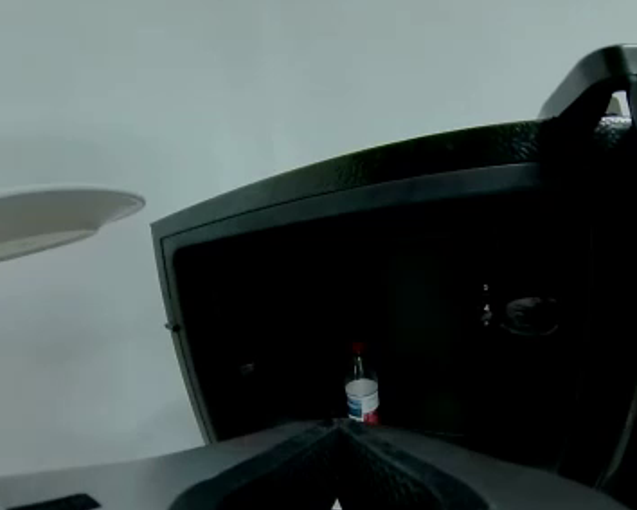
[request] Camera distance of the small bottle near x=358, y=397?
1. 44.2 cm
2. 88.8 cm
3. 178.4 cm
4. 358.3 cm
[reply] 1. 44.2 cm
[request] What is the true 3D distance from point x=148, y=300 to the small bottle near x=358, y=397?
1. 91.6 cm
2. 45.8 cm
3. 22.9 cm
4. 183.1 cm
[reply] 2. 45.8 cm
[request] Identify the one closer to the camera: point x=247, y=56 or point x=155, y=361.
1. point x=247, y=56
2. point x=155, y=361
[reply] 2. point x=155, y=361
[request] How far would I have to move to get from point x=357, y=193 to point x=155, y=361 in a straight line?
1. 56.0 cm
2. 103.3 cm
[reply] 1. 56.0 cm
[request] Which of the two, point x=225, y=200 or point x=357, y=193, is further from the camera?
1. point x=225, y=200
2. point x=357, y=193
[reply] 1. point x=225, y=200
[request] How far away from the viewer does point x=148, y=300 sit?
1. 17.2 cm
2. 29.6 cm
3. 50.9 cm
4. 87.5 cm
[reply] 3. 50.9 cm
[request] Range to point x=357, y=170?
1. 15.1 cm
2. 10.1 cm
[reply] 1. 15.1 cm
[request] How far into the scene is point x=195, y=154, counting from the camera?
1. 62.6 cm
2. 122.0 cm
3. 238.0 cm
4. 464.1 cm
[reply] 1. 62.6 cm
